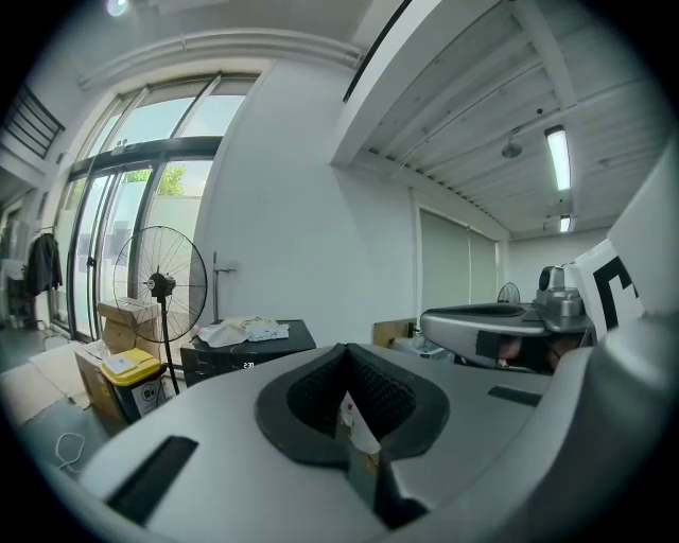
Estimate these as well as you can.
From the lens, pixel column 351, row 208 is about 155.9 centimetres away.
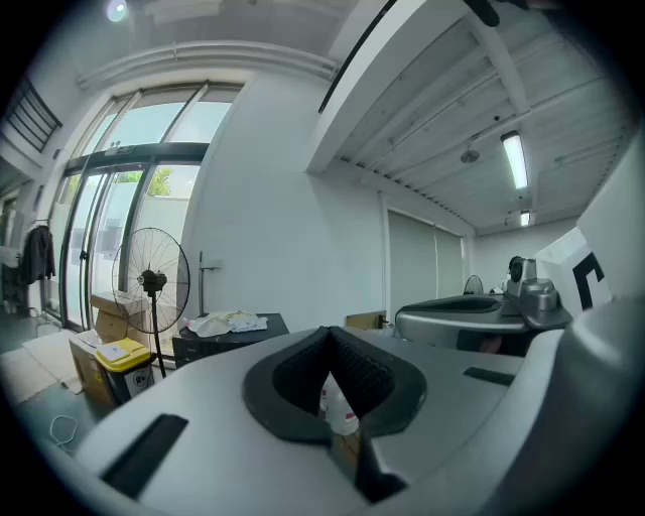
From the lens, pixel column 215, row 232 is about 118.5 centimetres away.
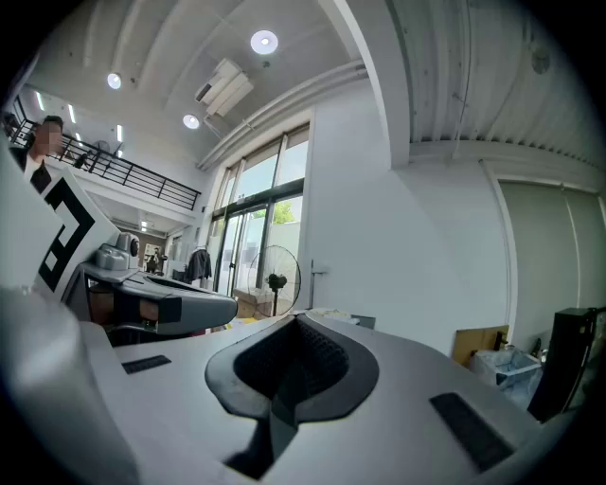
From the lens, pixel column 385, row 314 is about 111.7 centimetres away.
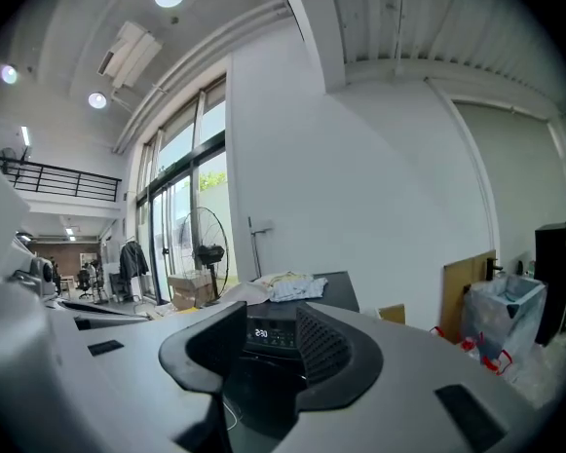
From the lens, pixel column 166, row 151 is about 238.4 centimetres away.
